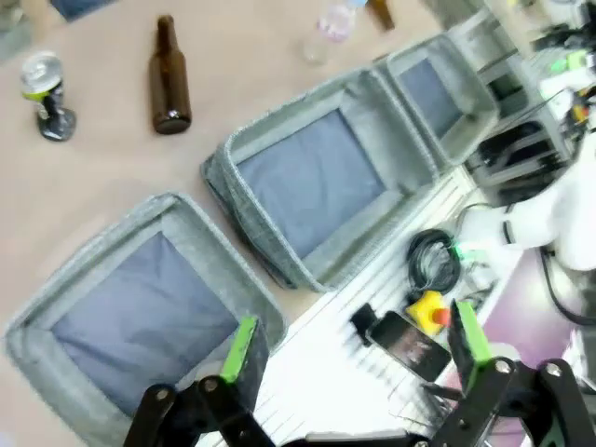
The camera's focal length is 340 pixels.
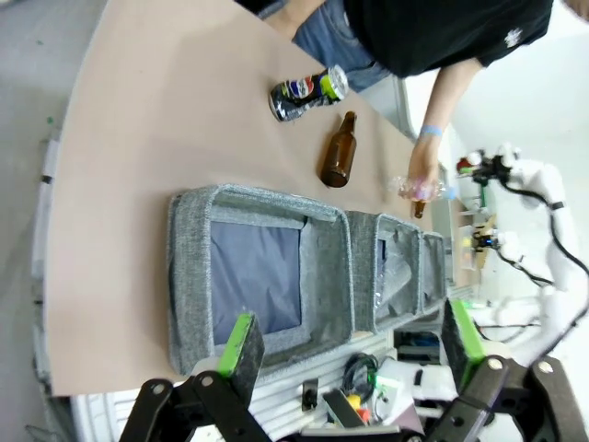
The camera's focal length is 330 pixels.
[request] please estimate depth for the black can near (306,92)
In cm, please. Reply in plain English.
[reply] Approximately 51.1 cm.
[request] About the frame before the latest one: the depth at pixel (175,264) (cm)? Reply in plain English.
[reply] Close to 40.9 cm.
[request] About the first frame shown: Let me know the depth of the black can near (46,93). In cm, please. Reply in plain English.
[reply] It's 27.2 cm away.
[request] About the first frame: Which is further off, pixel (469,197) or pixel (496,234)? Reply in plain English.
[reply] The more distant is pixel (469,197).
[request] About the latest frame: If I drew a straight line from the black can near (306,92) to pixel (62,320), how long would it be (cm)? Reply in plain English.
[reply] approx 46.8 cm
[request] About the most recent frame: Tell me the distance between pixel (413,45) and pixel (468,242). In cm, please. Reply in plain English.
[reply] I'd say 165.7 cm.
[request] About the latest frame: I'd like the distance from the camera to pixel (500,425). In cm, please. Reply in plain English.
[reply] That's 248.3 cm.
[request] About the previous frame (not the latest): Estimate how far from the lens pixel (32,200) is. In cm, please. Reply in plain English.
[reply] Maybe 34.6 cm.
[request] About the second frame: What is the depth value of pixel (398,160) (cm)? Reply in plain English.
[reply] 98.2 cm.
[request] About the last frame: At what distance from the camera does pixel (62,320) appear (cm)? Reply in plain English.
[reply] Roughly 26.8 cm from the viewpoint.
